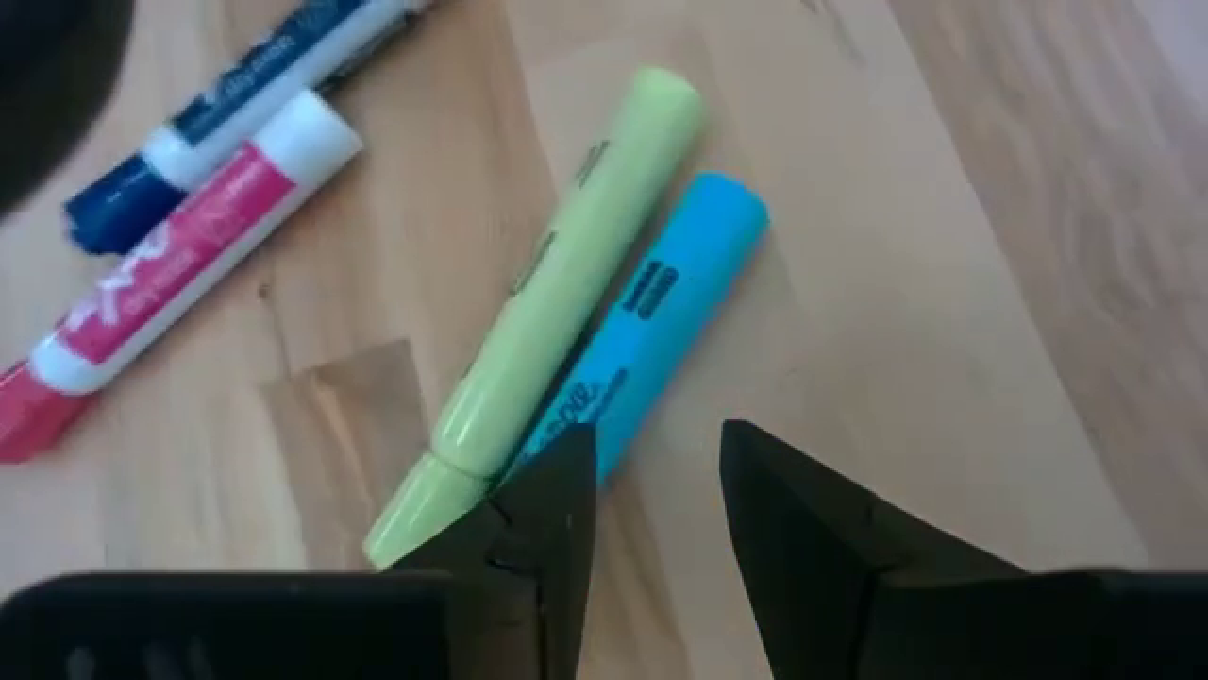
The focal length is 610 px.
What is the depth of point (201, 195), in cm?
14.2
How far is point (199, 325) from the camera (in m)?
0.156
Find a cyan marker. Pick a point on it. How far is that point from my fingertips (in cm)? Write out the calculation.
Where the fingertips would meet: pixel (664, 453), depth ≈ 11.0 cm
Cyan marker: pixel (642, 340), depth ≈ 11.9 cm
Forward = object depth - fingertip depth = 11.9 - 11.0 = 0.9 cm
Right of the fingertips ≈ -0.3 cm
Down from the fingertips ≈ -2.0 cm
Straight-line distance = √(forward² + right² + down²) = √(0.9² + (-0.3)² + (-2.0)²) = 2.2 cm
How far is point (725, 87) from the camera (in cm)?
14.4
